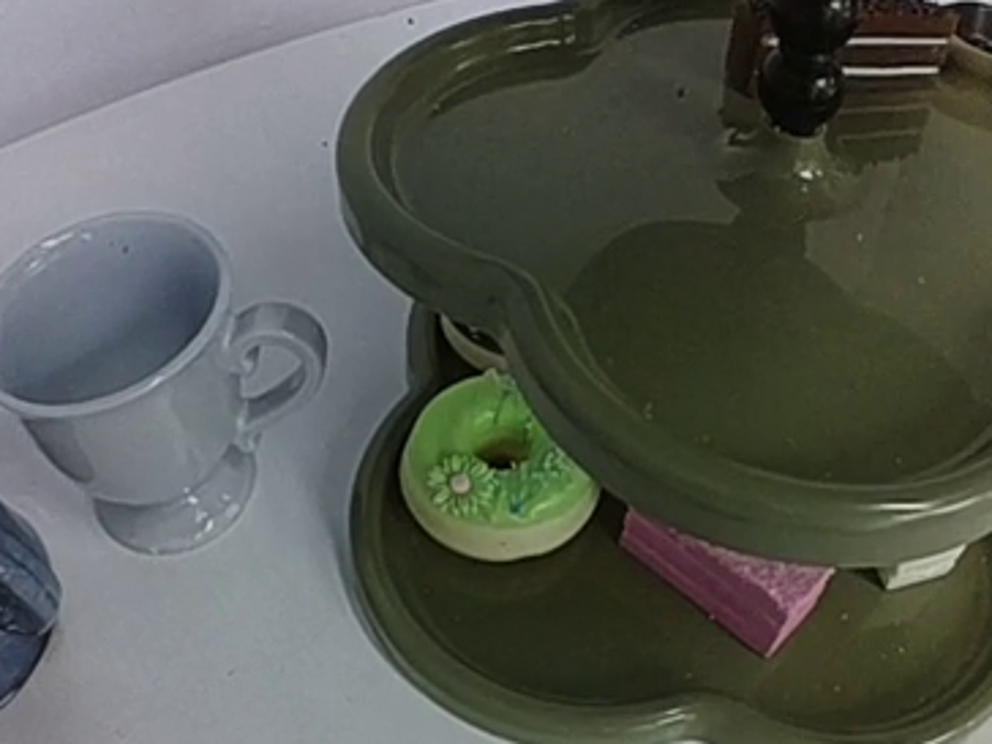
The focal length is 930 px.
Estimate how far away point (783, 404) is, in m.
0.197
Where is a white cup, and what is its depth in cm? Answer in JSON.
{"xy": [115, 344], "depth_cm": 30.0}
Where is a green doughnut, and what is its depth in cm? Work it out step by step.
Position in the image: (497, 494)
Opposite edges: (429, 406), (546, 552)
Apparent size = sqrt((546 - 429)**2 + (552 - 406)**2) = 187 px
Real size ~ 6.5 cm
Distance from the camera = focal length * real size / apparent size = 930 * 6.5 / 187 = 32.3 cm
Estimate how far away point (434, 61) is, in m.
0.262
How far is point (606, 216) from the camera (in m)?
0.231
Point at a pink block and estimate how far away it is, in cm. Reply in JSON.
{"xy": [764, 598], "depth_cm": 28.1}
